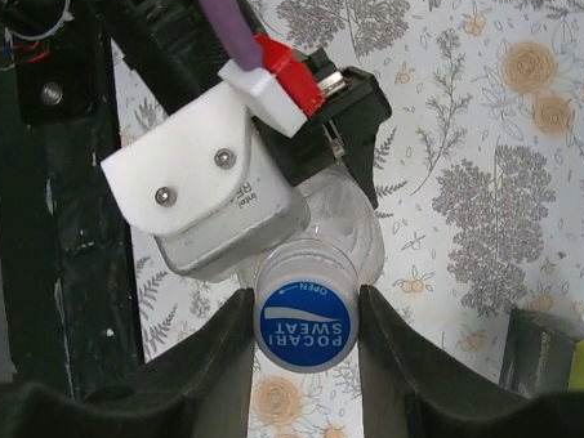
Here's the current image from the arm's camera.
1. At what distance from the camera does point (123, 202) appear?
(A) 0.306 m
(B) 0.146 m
B
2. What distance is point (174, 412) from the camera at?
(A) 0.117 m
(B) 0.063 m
B
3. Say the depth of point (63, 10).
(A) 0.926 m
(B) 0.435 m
B
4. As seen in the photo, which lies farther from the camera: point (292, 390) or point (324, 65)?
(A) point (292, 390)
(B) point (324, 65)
A
